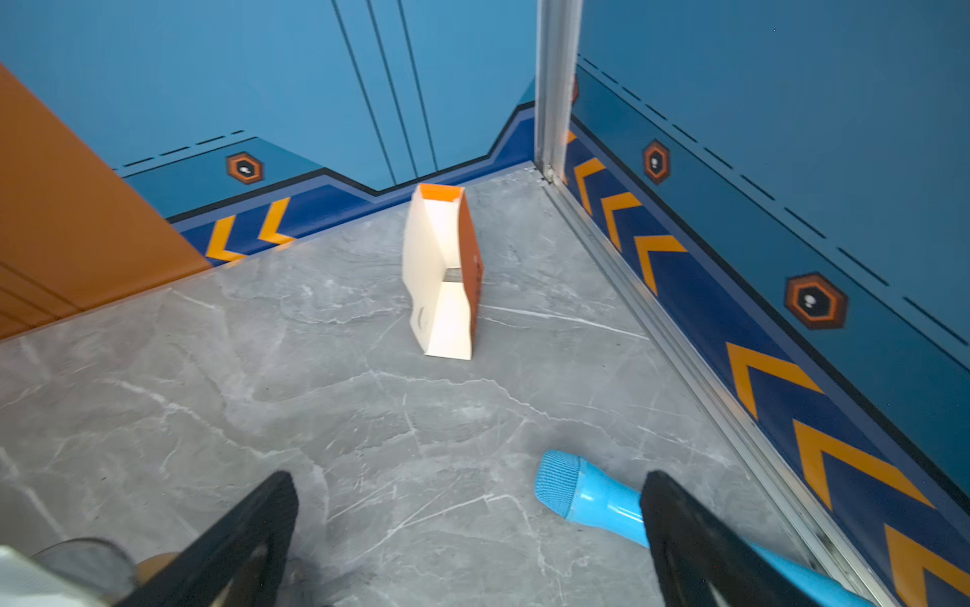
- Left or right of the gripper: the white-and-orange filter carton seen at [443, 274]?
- left
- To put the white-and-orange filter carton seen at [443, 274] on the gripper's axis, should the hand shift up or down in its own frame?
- down
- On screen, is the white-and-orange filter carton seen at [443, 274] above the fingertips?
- yes
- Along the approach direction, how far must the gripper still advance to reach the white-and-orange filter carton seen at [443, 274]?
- 14.1in
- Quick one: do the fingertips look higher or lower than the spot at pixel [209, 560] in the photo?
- higher
